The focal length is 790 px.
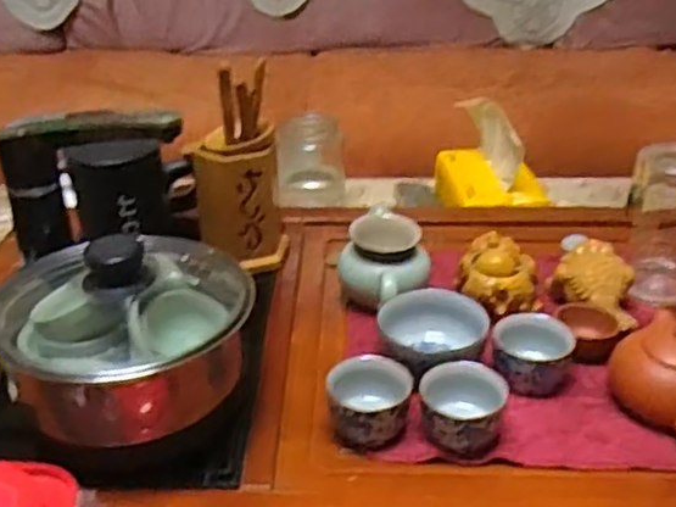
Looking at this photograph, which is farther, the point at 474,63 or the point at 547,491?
the point at 474,63

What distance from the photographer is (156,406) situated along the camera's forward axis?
489 millimetres

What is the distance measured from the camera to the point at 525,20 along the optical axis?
184.4 cm

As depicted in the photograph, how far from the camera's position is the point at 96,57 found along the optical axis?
1809 millimetres

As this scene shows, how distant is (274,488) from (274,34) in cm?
153.4

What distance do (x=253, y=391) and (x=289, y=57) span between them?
139.7 centimetres

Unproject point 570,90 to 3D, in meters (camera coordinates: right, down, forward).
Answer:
(0.461, -0.322, 1.566)

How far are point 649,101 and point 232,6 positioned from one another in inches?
37.37

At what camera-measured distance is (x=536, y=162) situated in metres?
1.485

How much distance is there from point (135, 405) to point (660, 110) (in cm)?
129.5

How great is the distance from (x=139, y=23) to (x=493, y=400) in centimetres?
156.7

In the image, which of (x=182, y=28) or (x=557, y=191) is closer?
(x=557, y=191)

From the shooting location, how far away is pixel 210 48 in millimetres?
1880

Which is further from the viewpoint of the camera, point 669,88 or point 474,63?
point 474,63

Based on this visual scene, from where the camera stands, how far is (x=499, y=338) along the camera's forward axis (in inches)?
22.52

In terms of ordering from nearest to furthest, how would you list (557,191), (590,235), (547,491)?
1. (547,491)
2. (590,235)
3. (557,191)

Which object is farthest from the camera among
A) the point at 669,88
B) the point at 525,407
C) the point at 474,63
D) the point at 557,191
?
the point at 474,63

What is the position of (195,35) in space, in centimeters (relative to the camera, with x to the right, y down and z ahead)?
(-34.0, -51.8, 186.9)

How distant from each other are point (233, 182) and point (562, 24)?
1420mm

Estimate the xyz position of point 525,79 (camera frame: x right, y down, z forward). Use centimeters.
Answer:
(38.5, -35.7, 162.3)

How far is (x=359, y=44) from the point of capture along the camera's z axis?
6.126 feet

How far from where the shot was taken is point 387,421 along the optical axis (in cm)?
50.5

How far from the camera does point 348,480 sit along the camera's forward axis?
499mm
